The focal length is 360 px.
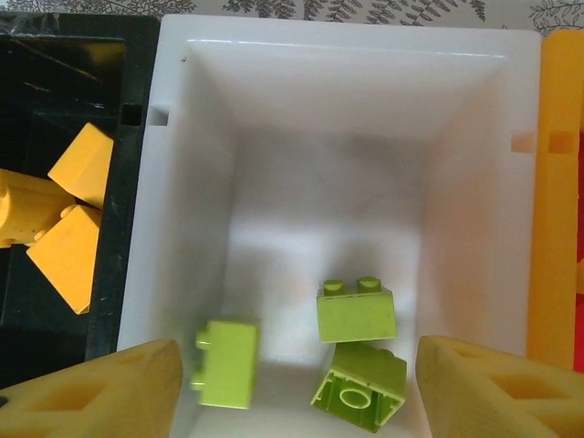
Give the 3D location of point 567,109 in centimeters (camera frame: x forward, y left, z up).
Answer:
(10.3, -7.9, 3.2)

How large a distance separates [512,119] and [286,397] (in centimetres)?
15.5

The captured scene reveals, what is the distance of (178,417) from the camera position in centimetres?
13.9

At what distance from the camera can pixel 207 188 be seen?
0.149 m

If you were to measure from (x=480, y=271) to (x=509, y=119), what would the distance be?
0.046m

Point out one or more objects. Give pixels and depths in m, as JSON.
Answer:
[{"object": "black container", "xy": [55, 109], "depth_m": 0.193}, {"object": "orange container", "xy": [557, 182], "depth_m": 0.101}, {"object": "white container", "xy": [347, 109], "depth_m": 0.161}]

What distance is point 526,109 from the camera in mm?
104

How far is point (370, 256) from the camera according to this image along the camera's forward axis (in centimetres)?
17.9

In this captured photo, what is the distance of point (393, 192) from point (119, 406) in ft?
0.493

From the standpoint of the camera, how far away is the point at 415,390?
0.536 feet

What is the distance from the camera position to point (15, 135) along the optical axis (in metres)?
0.194

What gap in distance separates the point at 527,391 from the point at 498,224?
0.154 feet

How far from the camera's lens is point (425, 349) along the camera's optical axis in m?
0.088

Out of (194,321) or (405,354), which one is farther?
(405,354)

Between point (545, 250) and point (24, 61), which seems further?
point (24, 61)

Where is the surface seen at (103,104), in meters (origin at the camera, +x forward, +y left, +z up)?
(0.181, 0.098, 0.058)

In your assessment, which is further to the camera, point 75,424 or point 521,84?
point 521,84

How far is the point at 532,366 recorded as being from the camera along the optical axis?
0.071 m
